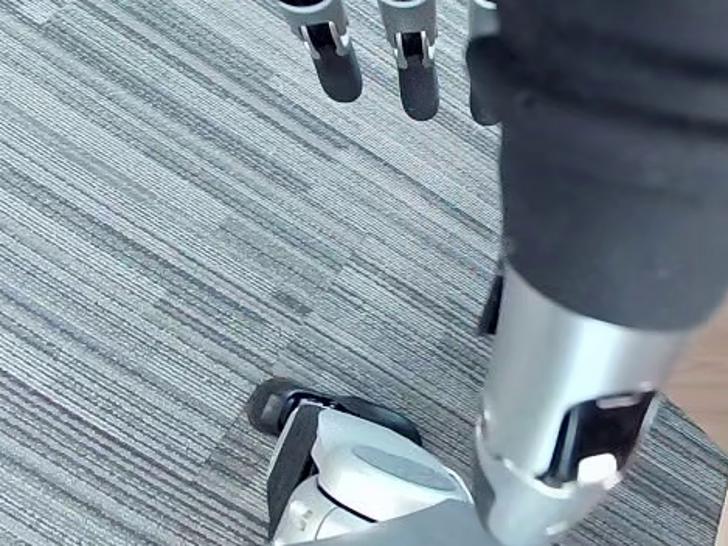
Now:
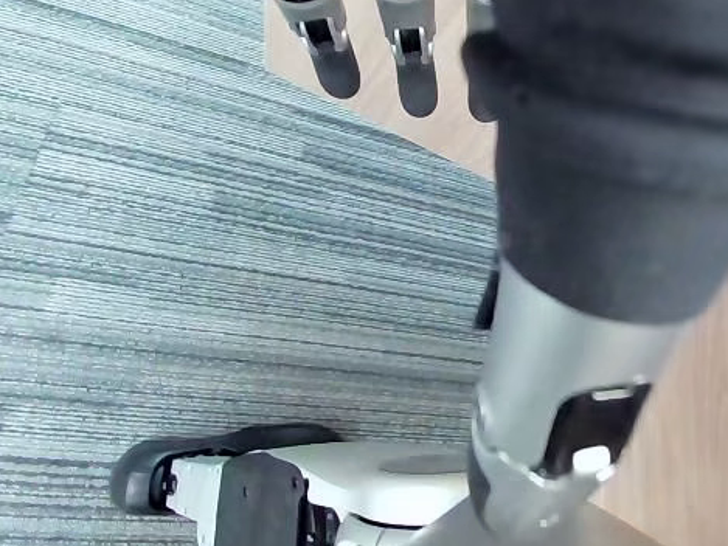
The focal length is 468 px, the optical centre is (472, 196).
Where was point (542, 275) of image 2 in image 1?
on the gripper
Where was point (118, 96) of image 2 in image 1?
[402, 236]
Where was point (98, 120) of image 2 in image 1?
[385, 251]
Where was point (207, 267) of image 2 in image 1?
[422, 398]
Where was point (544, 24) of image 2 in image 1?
on the gripper
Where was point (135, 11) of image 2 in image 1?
[431, 172]
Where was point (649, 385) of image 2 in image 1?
on the gripper
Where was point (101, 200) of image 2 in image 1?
[369, 317]
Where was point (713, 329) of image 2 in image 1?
out of view
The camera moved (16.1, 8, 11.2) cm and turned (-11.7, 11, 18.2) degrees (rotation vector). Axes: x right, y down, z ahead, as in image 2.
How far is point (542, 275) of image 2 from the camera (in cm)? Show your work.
Same point in image 1: it moves with the camera, so can't triangulate
Estimated depth ≈ 5.9 cm
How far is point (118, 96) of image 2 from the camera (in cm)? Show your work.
Same point in image 1: (402, 236)
Lens distortion: small
Without the rotation = (402, 236) rotated by (11.7, -11, -18.2) degrees = (309, 177)
Shift in x = 309 - 118 = 191 px
Pixels from centre = 309 - 472 = -163 px
Depth = (focal length · move right - pixels from centre · move ahead) / shift = (468 · 16.1 - (-163) · 11.2) / 191 = (7534.8 - (-1825.6)) / 191 = 9360.4 / 191 = 49.0 cm
